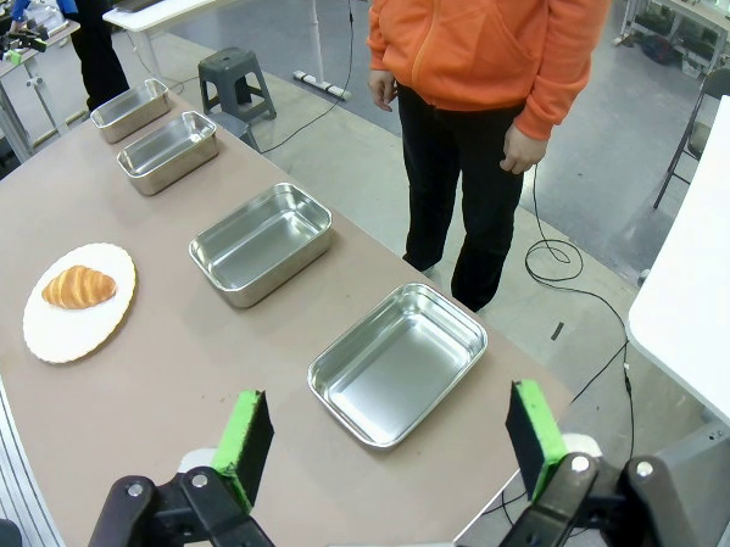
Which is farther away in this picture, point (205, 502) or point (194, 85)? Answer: Point (194, 85).
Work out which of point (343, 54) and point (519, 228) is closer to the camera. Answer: Point (519, 228).
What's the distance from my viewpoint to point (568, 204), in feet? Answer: 6.3 ft.
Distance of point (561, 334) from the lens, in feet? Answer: 5.0 ft.
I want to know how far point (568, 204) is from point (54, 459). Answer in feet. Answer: 6.9 ft.
